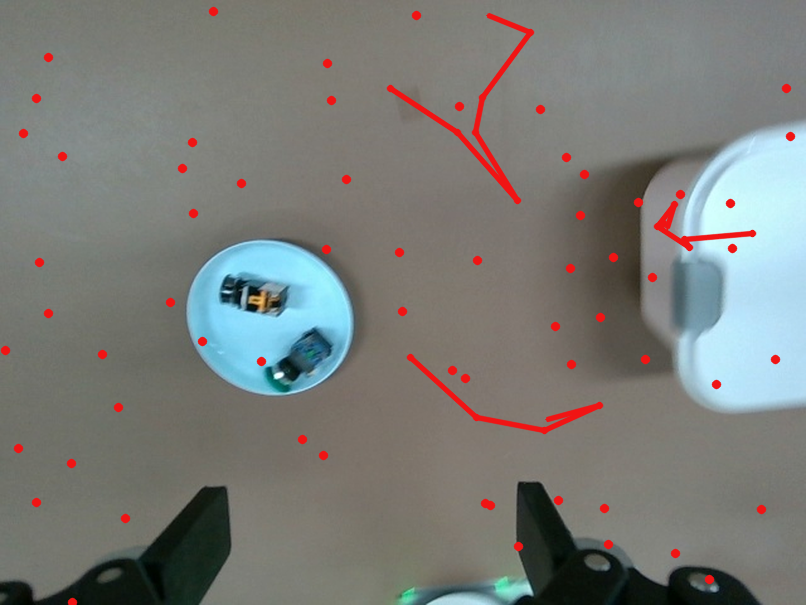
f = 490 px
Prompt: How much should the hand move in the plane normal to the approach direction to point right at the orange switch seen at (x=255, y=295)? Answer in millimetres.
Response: left: 155; up: 43

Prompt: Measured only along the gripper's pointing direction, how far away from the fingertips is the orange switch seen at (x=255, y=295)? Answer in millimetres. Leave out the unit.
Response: 369

